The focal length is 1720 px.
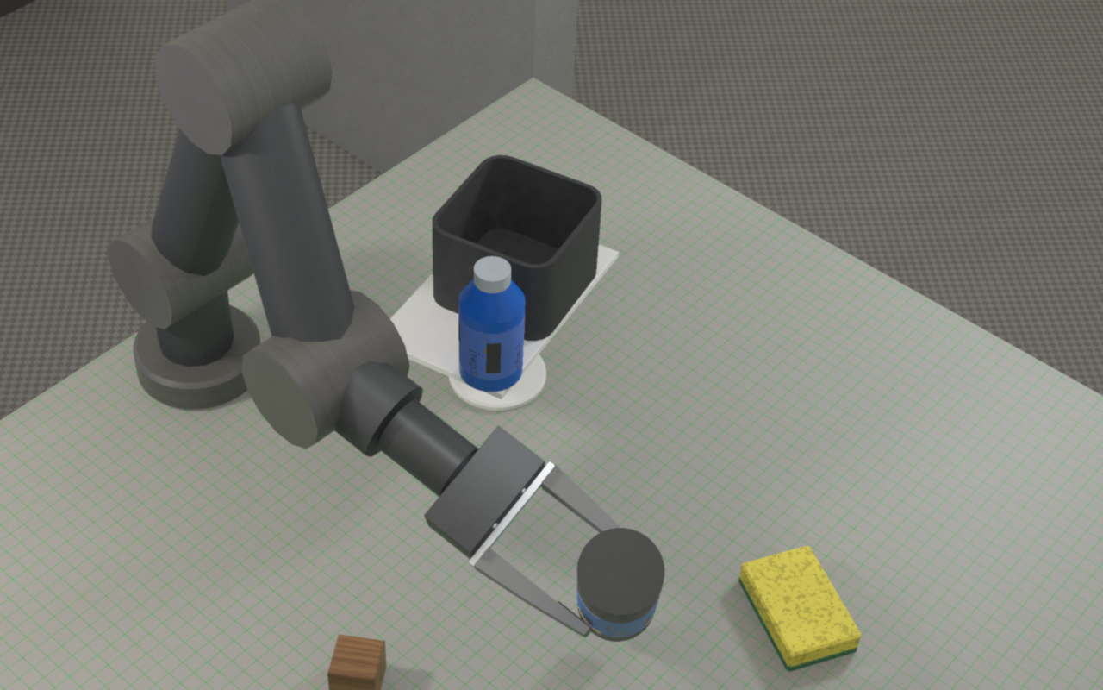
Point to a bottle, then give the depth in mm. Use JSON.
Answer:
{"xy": [619, 583], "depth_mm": 1168}

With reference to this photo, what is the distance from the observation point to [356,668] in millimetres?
1332

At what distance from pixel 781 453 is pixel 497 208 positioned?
0.342 metres

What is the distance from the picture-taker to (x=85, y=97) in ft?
10.178

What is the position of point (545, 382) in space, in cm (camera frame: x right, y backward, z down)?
(-0.6, -160.5, 3.5)

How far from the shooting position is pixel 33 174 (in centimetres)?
294.6

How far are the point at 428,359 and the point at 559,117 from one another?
510mm

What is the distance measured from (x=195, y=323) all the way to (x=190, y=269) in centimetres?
7.6

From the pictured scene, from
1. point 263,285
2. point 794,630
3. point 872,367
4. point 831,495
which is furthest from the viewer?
point 872,367

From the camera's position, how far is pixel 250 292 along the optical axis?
1.681 m

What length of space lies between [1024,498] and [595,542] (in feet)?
1.730

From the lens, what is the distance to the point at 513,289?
4.593 feet

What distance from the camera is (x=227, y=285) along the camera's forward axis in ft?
4.950

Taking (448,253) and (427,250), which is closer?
(448,253)

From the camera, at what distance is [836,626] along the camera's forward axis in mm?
1394

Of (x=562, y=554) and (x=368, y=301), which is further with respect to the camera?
(x=562, y=554)

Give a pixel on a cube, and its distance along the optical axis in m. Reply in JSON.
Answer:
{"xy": [357, 664], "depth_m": 1.335}

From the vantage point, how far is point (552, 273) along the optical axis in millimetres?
1449

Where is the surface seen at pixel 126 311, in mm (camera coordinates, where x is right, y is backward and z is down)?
(-673, -2717, -53)
